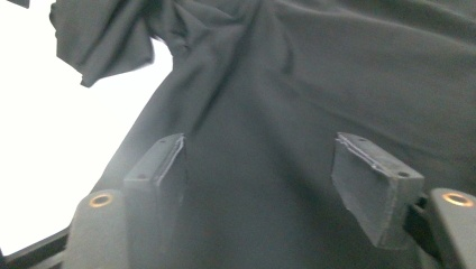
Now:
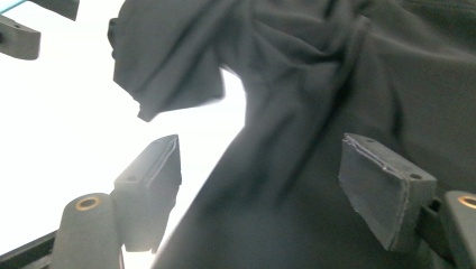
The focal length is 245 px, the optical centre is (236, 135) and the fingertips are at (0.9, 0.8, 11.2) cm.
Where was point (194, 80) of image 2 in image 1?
[128, 48]
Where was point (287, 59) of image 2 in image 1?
[203, 24]
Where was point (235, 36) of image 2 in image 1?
[159, 9]
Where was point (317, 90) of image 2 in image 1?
[227, 47]
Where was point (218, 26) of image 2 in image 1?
[146, 1]
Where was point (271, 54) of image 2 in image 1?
[189, 20]
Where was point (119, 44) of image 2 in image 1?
[60, 23]
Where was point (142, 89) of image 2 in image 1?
[83, 62]
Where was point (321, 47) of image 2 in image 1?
[232, 13]
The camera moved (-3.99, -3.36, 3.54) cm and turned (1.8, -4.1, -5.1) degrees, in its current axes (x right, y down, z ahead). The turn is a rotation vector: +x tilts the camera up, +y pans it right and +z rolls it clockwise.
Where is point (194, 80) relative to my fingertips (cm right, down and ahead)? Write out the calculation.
Same point in image 1: (128, 48)
Lens distortion: small
With the camera's turn undone = (128, 48) rotated by (-1.8, 4.1, 5.1) degrees = (157, 51)
Shift in x = 157 - 194 = -37 px
Pixels from centre = 157 - 236 = -79 px
Depth = (focal length * move right - pixels from centre * move ahead) / shift = (245 * (-3.99) - (-79) * 3.54) / (-37) = (-977.55 - (-279.66)) / (-37) = -697.89 / (-37) = 18.9 cm
Right of the camera = (x - centre x) * depth / focal length = (194 - 236) * 18.9 / 245 = -3.2 cm
Down from the camera = (y - centre y) * depth / focal length = (80 - 135) * 18.9 / 245 = -4.2 cm
From the fingertips = (right, down, depth) - fingertips = (-3.2, -4.2, 18.9) - (0.9, 0.8, 11.2) = (-4.1, -5.0, 7.7) cm
Would the fingertips close on that exact spot? no
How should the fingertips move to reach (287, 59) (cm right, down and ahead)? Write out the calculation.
Same point in image 1: (203, 24)
Lens distortion: small
With the camera's turn undone = (203, 24) rotated by (-1.8, 4.1, 5.1) degrees = (230, 32)
Shift in x = 230 - 287 = -57 px
Pixels from centre = 230 - 236 = -6 px
Depth = (focal length * move right - pixels from centre * move ahead) / shift = (245 * (-3.99) - (-6) * 3.54) / (-57) = (-977.55 - (-21.24)) / (-57) = -956.31 / (-57) = 16.8 cm
Right of the camera = (x - centre x) * depth / focal length = (287 - 236) * 16.8 / 245 = 3.5 cm
Down from the camera = (y - centre y) * depth / focal length = (59 - 135) * 16.8 / 245 = -5.2 cm
From the fingertips = (right, down, depth) - fingertips = (3.5, -5.2, 16.8) - (0.9, 0.8, 11.2) = (2.6, -6.0, 5.6) cm
Would the fingertips close on that exact spot? no
